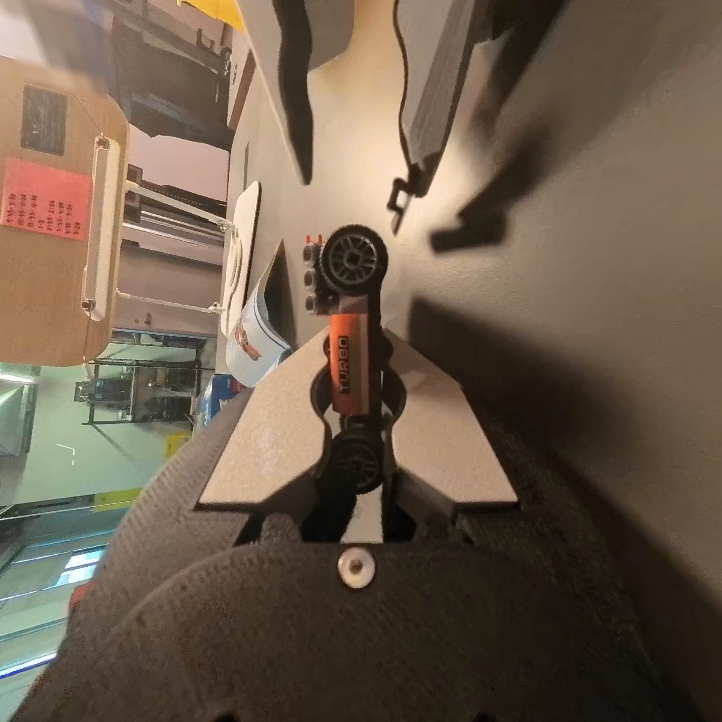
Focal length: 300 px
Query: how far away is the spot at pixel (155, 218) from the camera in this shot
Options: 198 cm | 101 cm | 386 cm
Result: 386 cm
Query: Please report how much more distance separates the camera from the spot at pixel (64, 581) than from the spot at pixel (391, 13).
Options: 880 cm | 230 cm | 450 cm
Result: 450 cm
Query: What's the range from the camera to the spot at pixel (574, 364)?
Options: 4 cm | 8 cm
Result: 8 cm
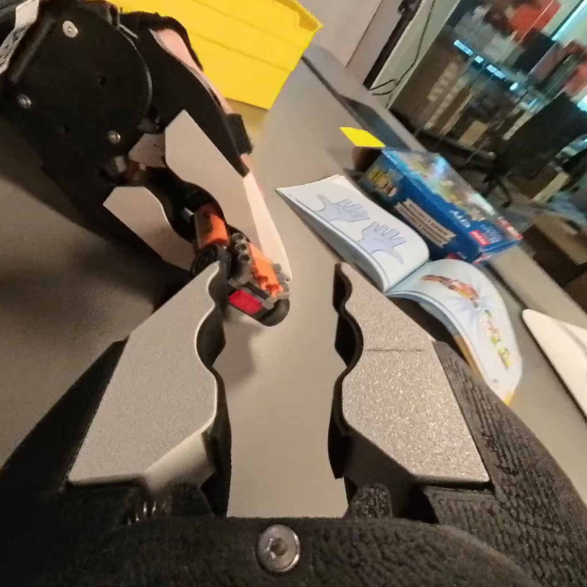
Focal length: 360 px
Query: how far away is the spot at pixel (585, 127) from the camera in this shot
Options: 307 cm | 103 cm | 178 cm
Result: 307 cm
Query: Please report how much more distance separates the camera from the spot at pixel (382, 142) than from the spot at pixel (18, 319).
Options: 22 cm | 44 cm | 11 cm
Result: 44 cm
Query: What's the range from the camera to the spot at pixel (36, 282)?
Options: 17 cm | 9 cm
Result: 17 cm
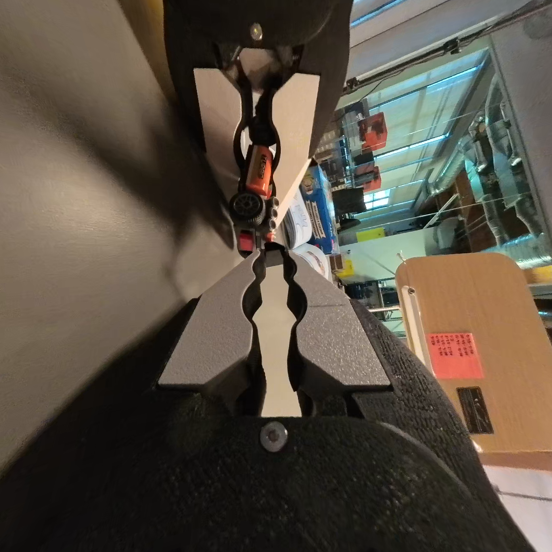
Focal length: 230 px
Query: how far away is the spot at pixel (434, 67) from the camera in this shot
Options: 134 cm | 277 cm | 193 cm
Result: 277 cm
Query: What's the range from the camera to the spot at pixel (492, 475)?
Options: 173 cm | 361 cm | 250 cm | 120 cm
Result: 361 cm
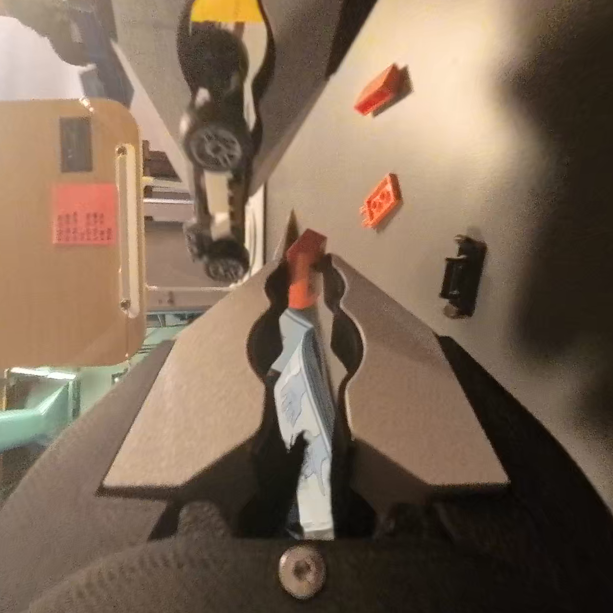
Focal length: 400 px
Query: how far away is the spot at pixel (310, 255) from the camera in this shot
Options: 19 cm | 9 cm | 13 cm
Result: 13 cm
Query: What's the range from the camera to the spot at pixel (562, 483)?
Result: 6 cm
